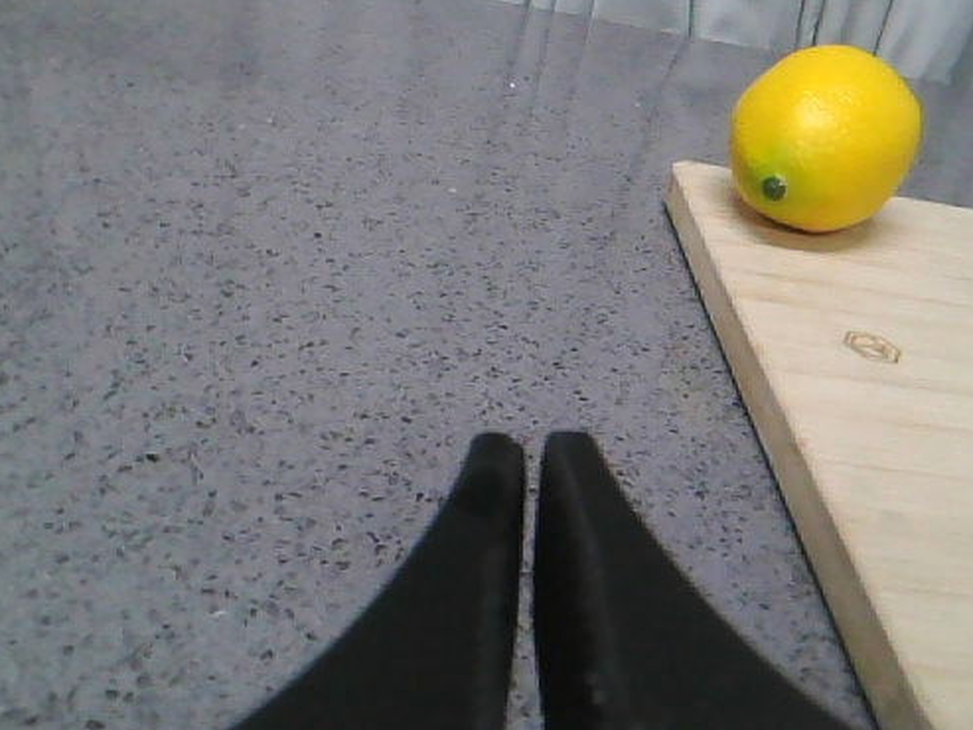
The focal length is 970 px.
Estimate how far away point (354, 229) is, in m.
0.342
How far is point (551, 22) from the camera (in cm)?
68.0
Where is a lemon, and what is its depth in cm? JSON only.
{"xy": [825, 127], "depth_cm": 33.5}
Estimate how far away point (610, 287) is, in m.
0.339
